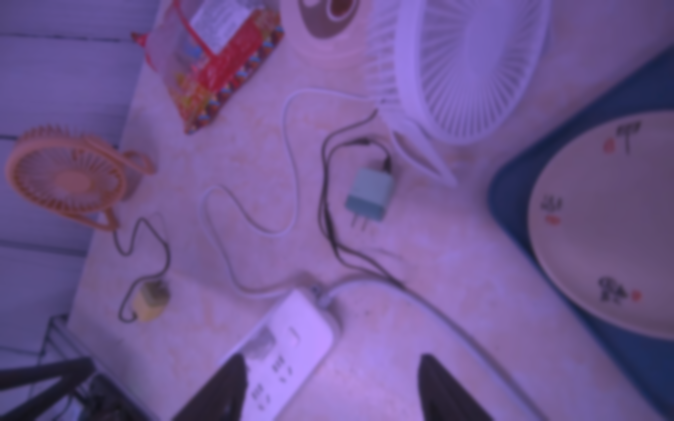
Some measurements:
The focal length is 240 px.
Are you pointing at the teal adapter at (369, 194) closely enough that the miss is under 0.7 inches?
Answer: nope
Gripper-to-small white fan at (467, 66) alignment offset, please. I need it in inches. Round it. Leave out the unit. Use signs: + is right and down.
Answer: (4, -4)
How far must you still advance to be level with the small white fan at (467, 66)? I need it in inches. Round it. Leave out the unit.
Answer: 5
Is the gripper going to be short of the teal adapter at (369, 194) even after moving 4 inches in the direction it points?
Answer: yep
